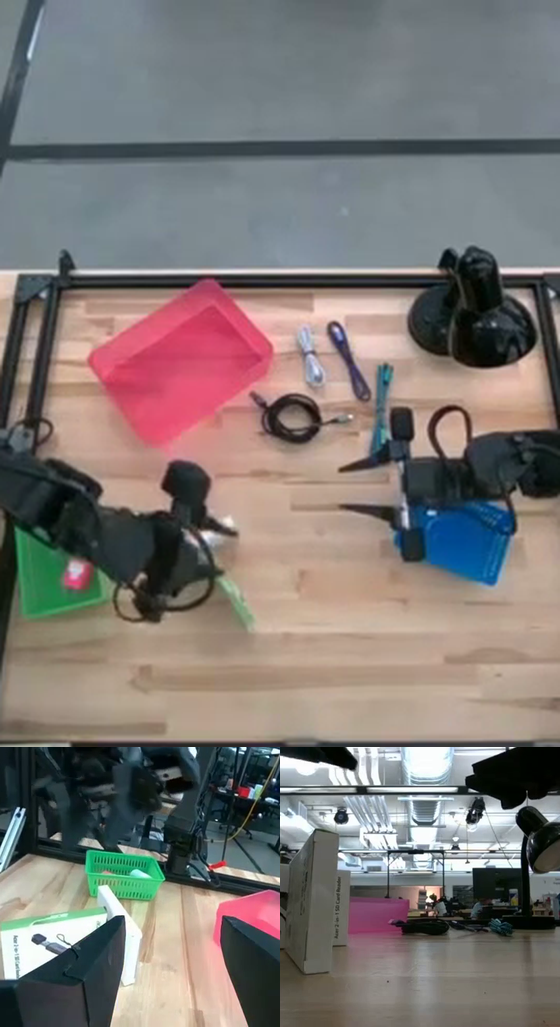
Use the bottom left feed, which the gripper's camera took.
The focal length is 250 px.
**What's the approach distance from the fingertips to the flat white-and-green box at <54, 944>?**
15.3 cm.

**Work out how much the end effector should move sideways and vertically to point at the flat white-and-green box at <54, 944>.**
Left by 12.6 cm / down by 11.3 cm.

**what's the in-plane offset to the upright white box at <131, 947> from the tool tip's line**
Left by 3.7 cm / down by 11.7 cm.

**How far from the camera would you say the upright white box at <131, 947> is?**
29.6 cm.

